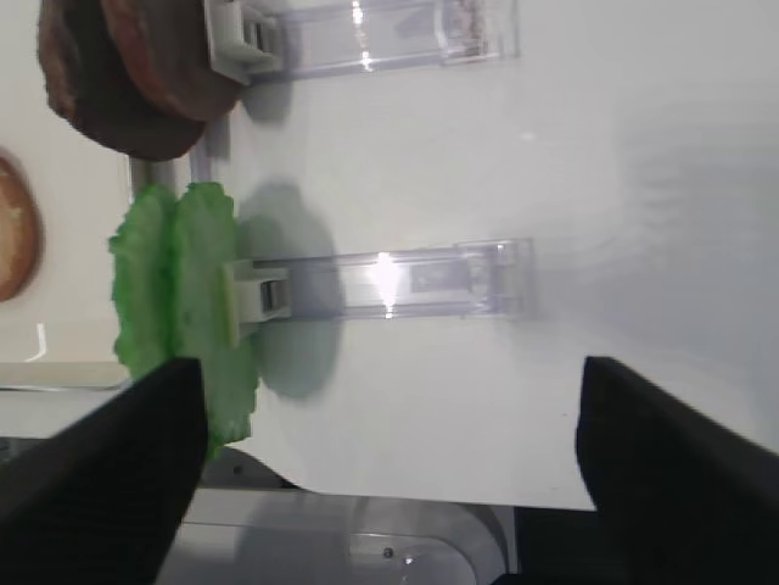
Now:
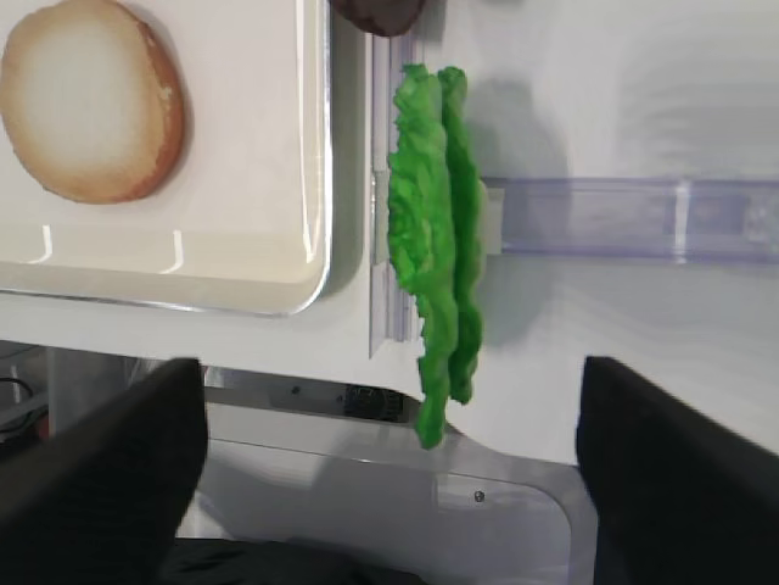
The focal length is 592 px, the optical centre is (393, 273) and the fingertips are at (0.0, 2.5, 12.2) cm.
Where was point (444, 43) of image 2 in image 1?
[231, 159]
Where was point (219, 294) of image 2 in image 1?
[71, 374]
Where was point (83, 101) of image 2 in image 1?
out of view
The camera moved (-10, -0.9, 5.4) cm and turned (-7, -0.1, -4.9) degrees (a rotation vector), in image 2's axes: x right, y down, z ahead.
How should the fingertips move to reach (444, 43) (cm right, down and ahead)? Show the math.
Match in image 1: (231, 159)
Lens distortion: small
Corrected for the turn = (231, 159) rotated by (7, 0.1, 4.9) degrees = (241, 68)
Shift in x = 241 - 444 = -203 px
Pixels from centre = 241 - 393 = -152 px
Depth = (focal length * move right - pixels from centre * move ahead) / shift = (592 * (-10) - (-152) * 5.4) / (-203) = (-5920 - (-820.8)) / (-203) = -5099.2 / (-203) = 25.1 cm
Right of the camera = (x - centre x) * depth / focal length = (444 - 393) * 25.1 / 592 = 2.2 cm
Down from the camera = (y - centre y) * depth / focal length = (43 - 273) * 25.1 / 592 = -9.8 cm
From the fingertips = (right, down, depth) - fingertips = (2.2, -9.8, 25.1) - (0.0, 2.5, 12.2) = (2.2, -12.3, 12.9) cm
If I closed now, would that point be between the fingertips? no
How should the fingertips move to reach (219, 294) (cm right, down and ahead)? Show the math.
Match in image 1: (71, 374)
Lens distortion: small
Corrected for the turn = (71, 374) rotated by (7, 0.1, 4.9) degrees = (71, 273)
Shift in x = 71 - 219 = -148 px
Pixels from centre = 71 - 393 = -322 px
Depth = (focal length * move right - pixels from centre * move ahead) / shift = (592 * (-10) - (-322) * 5.4) / (-148) = (-5920 - (-1738.8)) / (-148) = -4181.2 / (-148) = 28.3 cm
Right of the camera = (x - centre x) * depth / focal length = (219 - 393) * 28.3 / 592 = -8.3 cm
Down from the camera = (y - centre y) * depth / focal length = (294 - 273) * 28.3 / 592 = 1.0 cm
From the fingertips = (right, down, depth) - fingertips = (-8.3, 1.0, 28.3) - (0.0, 2.5, 12.2) = (-8.3, -1.5, 16.1) cm
If I closed now, would that point be between the fingertips? no
